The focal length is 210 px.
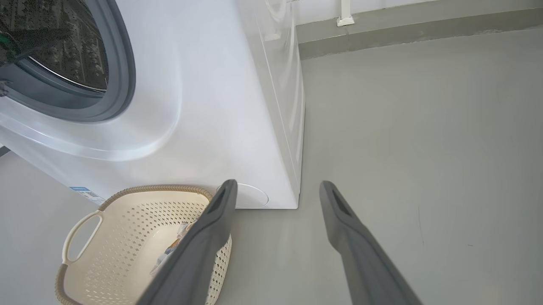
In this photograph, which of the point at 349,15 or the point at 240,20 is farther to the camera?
the point at 349,15

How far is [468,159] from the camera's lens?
440 millimetres

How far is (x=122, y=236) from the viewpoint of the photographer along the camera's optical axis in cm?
46.4

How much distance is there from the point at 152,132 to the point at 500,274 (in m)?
0.59

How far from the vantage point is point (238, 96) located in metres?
0.24

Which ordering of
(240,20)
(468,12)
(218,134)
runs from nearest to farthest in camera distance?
(240,20), (218,134), (468,12)

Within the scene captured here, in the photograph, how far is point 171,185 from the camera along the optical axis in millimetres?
426

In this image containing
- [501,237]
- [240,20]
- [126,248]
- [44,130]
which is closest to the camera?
[240,20]

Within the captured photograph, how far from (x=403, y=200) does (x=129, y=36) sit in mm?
520

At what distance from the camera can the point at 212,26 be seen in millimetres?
185

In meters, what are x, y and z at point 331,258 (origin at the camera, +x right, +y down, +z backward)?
(0.109, 0.198, -0.382)

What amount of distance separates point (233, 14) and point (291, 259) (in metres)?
0.40

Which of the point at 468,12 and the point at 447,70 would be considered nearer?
the point at 447,70

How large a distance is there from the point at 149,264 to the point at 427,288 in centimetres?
55.5

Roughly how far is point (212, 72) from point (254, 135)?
3.89 inches

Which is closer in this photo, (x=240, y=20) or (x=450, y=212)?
(x=240, y=20)

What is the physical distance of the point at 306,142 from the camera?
1.928 feet

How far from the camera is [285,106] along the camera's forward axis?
35.3cm

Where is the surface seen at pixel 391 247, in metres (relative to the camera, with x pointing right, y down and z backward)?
(0.215, 0.174, -0.371)

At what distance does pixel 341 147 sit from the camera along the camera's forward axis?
547 millimetres

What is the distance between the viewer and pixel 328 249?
394 mm

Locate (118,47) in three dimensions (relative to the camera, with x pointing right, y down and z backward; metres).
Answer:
(-0.176, -0.119, -0.230)

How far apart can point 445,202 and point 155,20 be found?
545 mm
